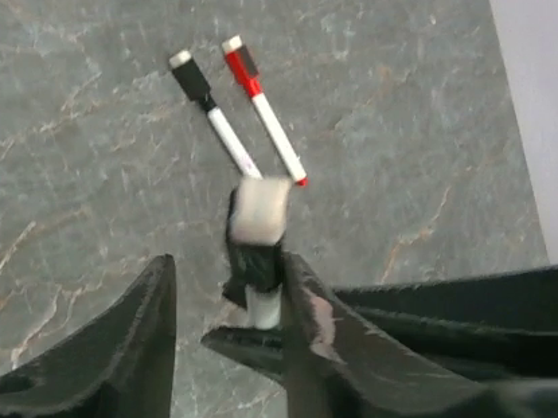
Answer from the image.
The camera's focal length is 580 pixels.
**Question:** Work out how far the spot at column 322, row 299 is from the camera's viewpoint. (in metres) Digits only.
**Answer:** 0.113

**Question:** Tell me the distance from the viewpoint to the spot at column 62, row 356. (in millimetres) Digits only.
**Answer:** 84

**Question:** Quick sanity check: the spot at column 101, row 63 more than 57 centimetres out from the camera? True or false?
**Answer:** False

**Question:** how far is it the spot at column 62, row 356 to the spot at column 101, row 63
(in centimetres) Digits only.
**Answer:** 27.2

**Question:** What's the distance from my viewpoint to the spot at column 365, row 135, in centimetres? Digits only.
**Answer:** 48.8

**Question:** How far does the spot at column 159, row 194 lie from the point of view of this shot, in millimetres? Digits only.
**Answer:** 339

